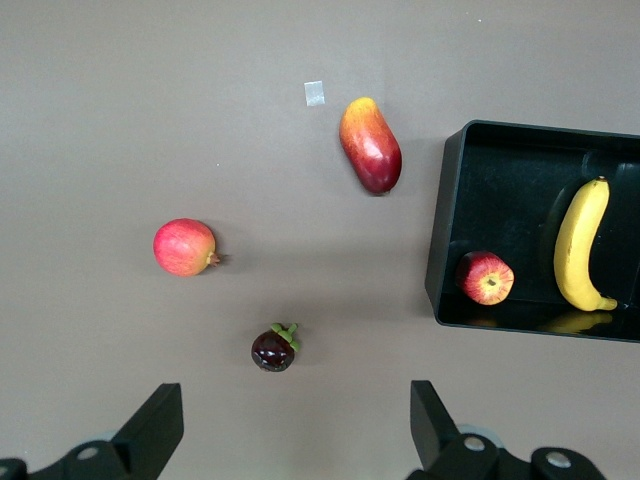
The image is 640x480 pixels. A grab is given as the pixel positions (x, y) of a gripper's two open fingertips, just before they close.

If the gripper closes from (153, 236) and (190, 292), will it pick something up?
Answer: No

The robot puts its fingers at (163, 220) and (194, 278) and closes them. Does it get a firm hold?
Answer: Yes

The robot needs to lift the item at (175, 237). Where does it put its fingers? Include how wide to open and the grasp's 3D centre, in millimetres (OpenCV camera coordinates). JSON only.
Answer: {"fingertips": [[167, 217], [205, 274]], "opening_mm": 90, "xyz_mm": [-182, 3, 516]}

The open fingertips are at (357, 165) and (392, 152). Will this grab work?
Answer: No

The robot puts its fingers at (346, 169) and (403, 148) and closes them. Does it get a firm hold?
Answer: Yes

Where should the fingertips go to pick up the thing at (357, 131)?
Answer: [[341, 163], [399, 132]]

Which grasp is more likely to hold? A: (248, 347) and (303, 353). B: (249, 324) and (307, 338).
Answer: A

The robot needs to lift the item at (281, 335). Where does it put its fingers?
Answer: [[248, 338], [303, 353]]

